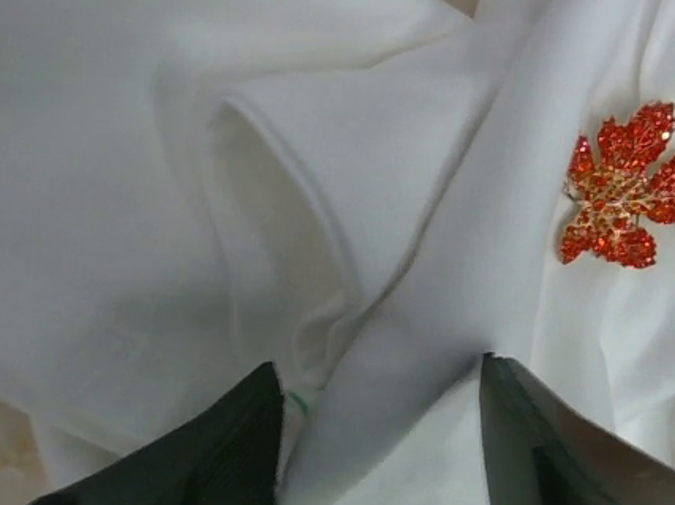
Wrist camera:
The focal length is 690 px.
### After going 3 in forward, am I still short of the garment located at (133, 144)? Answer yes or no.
no

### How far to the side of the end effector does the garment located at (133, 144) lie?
0.052 m left

